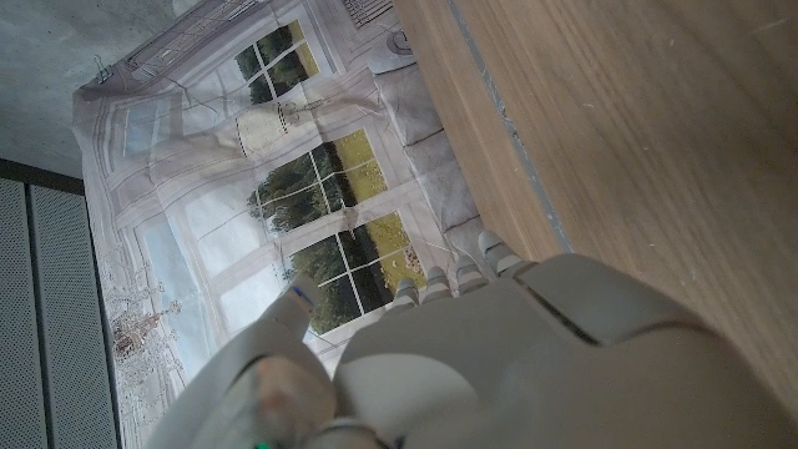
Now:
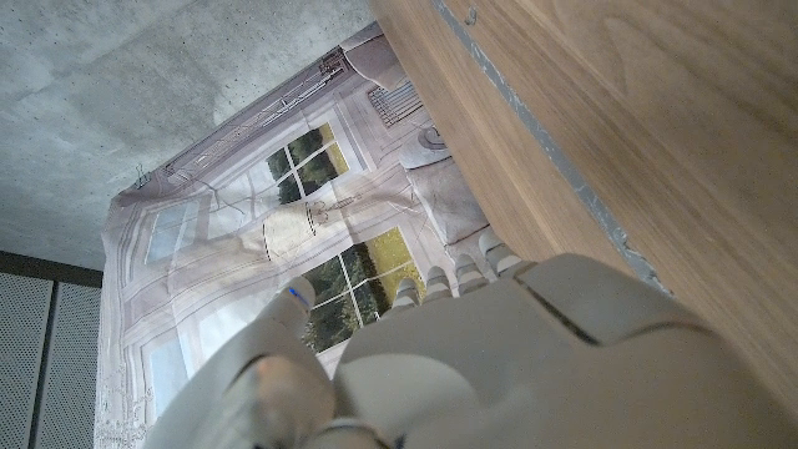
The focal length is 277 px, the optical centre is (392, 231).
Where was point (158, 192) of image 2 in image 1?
[124, 88]
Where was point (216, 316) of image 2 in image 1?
[200, 201]
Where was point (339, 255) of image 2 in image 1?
[310, 152]
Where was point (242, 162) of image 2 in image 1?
[210, 59]
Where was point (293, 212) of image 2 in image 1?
[265, 112]
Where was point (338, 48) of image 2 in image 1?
out of view
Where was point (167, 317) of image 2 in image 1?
[155, 203]
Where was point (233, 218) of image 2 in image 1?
[207, 117]
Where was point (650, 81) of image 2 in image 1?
out of view
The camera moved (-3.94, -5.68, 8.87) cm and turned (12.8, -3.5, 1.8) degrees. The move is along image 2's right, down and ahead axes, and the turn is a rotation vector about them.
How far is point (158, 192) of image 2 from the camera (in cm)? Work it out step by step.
Match in image 1: (124, 88)
Lens distortion: small, but non-square pixels can throw off triangulation
Estimated depth ≈ 78.7 cm
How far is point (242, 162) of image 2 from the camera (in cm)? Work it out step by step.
Match in image 1: (210, 59)
Lens distortion: small, but non-square pixels can throw off triangulation
Estimated depth ≈ 74.7 cm
